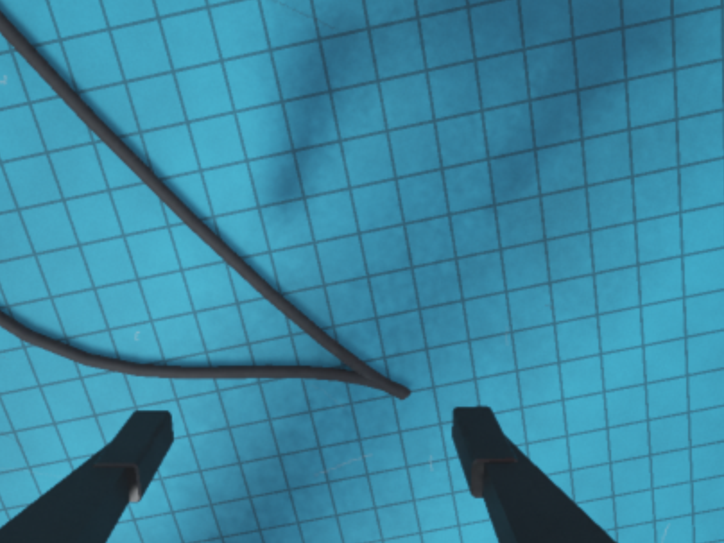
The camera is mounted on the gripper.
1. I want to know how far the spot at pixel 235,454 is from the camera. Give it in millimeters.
247 millimeters.
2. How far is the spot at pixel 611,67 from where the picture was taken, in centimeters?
21.5 centimeters.
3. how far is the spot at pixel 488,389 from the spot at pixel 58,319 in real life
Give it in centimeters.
16.7 centimeters.
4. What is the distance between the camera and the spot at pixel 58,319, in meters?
0.230 meters.
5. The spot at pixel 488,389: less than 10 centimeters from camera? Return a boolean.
False
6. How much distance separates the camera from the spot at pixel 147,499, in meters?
0.251 meters.
